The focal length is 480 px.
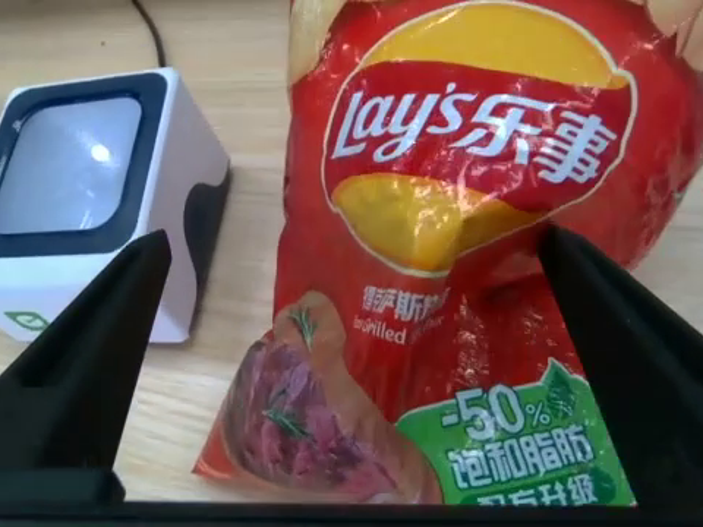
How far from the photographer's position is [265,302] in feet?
0.749

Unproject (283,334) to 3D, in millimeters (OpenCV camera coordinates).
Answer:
(-21, 22, 145)

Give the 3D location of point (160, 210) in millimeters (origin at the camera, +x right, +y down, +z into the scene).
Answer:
(-81, -23, 198)

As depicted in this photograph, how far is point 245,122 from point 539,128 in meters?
0.213

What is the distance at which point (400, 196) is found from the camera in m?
0.117

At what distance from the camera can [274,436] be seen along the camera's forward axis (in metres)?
0.138

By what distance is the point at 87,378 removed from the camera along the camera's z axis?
75mm

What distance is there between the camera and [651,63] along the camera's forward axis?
11.6 cm

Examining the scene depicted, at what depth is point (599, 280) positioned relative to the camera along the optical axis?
0.102m

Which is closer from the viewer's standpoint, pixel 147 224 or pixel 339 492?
pixel 339 492

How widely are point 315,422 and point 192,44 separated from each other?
317mm

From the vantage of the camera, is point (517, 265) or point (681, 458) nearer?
point (681, 458)

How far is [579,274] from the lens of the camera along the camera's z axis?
0.106 m

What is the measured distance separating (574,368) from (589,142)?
6.2cm

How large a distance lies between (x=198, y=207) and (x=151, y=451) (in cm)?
11.3

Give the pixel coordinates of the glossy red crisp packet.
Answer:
(443, 176)

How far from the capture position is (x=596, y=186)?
11.9cm

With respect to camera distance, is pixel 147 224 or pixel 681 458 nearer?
pixel 681 458
